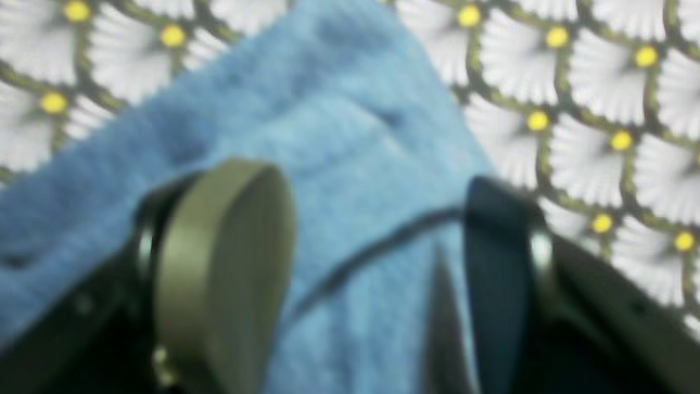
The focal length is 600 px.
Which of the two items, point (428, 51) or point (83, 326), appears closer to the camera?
point (83, 326)

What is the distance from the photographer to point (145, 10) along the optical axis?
0.588 ft

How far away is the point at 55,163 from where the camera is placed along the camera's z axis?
0.168m

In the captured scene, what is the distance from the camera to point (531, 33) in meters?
0.184

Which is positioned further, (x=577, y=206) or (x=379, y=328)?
(x=577, y=206)

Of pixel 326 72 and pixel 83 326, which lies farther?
pixel 326 72

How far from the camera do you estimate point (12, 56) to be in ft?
0.580

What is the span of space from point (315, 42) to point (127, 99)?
0.057 m

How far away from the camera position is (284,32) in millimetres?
171

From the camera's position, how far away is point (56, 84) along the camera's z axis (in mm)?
177

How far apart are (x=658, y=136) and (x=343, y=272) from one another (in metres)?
0.109

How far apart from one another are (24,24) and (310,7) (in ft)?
0.270

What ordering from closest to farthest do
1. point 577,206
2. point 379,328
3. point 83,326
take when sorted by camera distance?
point 83,326 < point 379,328 < point 577,206

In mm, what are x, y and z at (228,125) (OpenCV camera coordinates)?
(-34, -19, 169)

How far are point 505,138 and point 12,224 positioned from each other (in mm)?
143

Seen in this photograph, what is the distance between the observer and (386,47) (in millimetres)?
171

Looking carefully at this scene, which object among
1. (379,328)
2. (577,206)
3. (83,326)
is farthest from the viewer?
(577,206)

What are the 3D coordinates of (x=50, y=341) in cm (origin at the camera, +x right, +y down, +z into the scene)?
(-3.8, 1.8, 7.4)

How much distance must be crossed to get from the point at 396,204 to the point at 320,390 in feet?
0.168

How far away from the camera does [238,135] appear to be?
16.7 cm

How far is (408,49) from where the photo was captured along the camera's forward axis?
0.564 feet

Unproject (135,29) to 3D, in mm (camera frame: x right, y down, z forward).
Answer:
(-62, -48, 179)

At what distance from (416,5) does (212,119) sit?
0.069 metres
